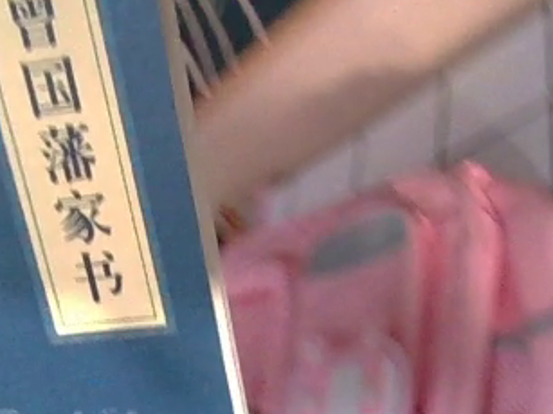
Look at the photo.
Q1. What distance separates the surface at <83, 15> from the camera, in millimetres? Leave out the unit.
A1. 161

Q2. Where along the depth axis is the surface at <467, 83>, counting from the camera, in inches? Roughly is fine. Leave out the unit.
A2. 22

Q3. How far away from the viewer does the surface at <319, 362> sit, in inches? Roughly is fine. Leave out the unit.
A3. 17

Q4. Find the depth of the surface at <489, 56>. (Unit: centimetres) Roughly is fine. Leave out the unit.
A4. 56

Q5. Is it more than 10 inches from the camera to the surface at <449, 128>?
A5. yes

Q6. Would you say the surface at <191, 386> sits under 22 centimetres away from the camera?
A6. yes

